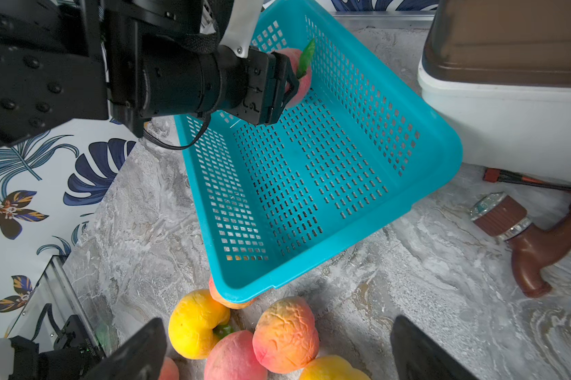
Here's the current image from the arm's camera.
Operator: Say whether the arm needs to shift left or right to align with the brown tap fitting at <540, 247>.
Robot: right
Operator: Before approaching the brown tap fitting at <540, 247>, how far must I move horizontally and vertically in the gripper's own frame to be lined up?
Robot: right: 23.2 centimetres, down: 4.0 centimetres
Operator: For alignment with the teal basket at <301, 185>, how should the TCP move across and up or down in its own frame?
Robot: right: 2.8 centimetres, down: 5.0 centimetres
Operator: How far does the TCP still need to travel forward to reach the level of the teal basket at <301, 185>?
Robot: about 26.1 centimetres
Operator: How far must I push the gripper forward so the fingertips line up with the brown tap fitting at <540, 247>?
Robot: about 10.6 centimetres
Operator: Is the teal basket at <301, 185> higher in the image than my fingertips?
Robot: yes
